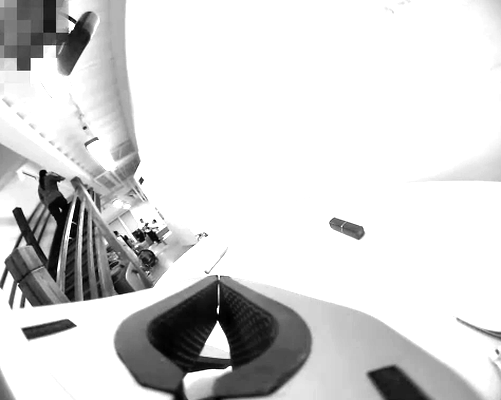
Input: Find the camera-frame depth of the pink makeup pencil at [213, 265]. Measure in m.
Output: approx. 0.461 m
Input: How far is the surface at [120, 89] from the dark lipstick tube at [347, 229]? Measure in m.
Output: approx. 2.323 m
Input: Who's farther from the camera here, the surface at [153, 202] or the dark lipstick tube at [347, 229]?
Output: the surface at [153, 202]
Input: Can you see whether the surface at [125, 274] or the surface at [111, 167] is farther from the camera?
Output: the surface at [111, 167]
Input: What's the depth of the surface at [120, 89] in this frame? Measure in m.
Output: approx. 1.245 m
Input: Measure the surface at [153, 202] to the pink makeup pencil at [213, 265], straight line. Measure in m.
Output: approx. 3.413 m
